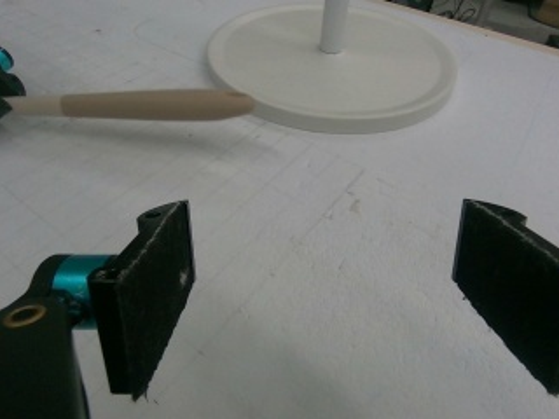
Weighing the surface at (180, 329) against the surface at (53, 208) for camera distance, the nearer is the surface at (180, 329).
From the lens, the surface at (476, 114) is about 28.0 cm away.
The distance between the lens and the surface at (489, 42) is 36.5 cm.
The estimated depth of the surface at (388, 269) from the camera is 18.5 cm.
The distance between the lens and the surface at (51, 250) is 18.7 cm.
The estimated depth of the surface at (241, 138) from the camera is 25.1 cm.
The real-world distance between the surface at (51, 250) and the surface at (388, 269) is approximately 16.6 cm.
